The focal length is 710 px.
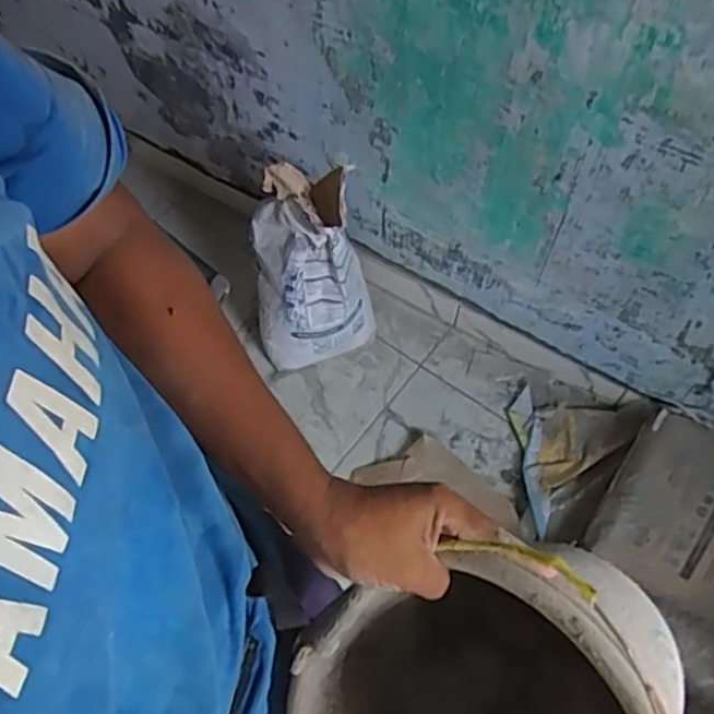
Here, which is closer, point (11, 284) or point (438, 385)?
point (11, 284)

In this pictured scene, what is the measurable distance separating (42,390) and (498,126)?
42.71 inches

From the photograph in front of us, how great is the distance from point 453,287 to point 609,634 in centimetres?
126.5

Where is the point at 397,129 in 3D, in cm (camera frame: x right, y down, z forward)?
(7.6, -42.5, 134.0)

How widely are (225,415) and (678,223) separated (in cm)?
95.4

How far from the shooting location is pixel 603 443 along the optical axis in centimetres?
152.4

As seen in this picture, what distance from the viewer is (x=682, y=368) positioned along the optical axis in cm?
138.3

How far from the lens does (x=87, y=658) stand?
0.879 ft

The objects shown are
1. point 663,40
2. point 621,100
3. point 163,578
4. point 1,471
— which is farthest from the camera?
point 621,100

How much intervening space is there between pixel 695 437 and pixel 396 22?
97.0 centimetres

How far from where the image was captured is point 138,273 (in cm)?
43.0

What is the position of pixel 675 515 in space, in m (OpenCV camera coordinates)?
(0.610, 0.305, 1.371)

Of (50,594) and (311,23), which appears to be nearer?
(50,594)

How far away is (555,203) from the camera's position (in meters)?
1.26

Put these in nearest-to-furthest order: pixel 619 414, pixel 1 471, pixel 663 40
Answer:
1. pixel 1 471
2. pixel 663 40
3. pixel 619 414

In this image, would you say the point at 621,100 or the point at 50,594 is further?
the point at 621,100

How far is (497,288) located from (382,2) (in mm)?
614

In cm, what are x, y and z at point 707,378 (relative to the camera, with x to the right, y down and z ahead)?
(66.3, 4.1, 135.9)

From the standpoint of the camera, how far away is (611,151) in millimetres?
1106

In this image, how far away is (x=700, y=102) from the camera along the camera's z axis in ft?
3.18

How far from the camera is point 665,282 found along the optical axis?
49.06 inches

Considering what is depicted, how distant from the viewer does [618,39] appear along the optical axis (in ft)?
3.18

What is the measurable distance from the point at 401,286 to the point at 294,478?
133.2cm
